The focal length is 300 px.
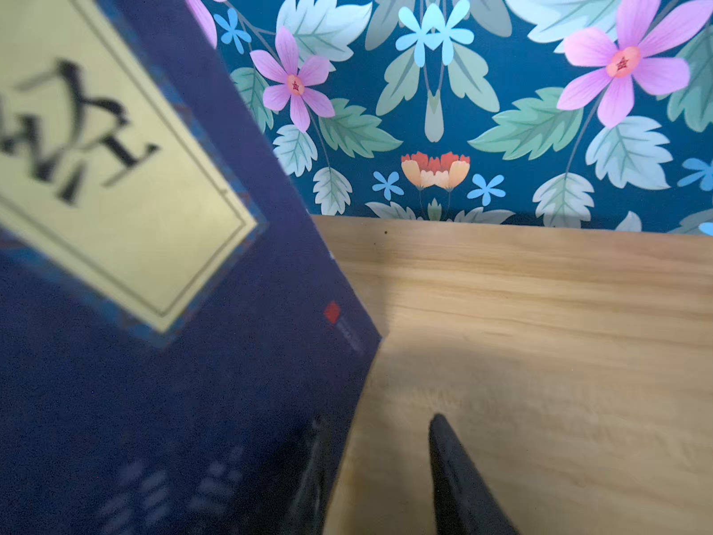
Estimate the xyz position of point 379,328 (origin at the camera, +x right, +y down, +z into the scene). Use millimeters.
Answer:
(11, 26, 140)

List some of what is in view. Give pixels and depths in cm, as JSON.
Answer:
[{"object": "outermost navy book", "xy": [160, 347], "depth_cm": 5.6}]

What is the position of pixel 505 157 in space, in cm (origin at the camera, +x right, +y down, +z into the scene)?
(12.5, -8.7, 24.4)

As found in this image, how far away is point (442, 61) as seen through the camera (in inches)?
8.35

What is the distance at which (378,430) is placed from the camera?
113mm

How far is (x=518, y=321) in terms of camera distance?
12.8 centimetres

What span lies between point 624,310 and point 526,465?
0.08m

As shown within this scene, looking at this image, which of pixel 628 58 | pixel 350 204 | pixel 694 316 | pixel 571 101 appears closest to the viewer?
pixel 694 316

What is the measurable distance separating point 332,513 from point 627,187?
0.29 meters

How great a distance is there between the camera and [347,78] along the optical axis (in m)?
0.24

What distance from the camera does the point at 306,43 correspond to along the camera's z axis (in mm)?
236

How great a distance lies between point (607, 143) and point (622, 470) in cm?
21.6

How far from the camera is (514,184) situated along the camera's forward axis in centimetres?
25.7

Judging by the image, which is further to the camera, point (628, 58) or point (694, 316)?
point (628, 58)

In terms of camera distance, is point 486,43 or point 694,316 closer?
point 694,316

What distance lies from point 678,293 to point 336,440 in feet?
0.50

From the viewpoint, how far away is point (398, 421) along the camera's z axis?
114 millimetres

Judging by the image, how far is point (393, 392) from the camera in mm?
121
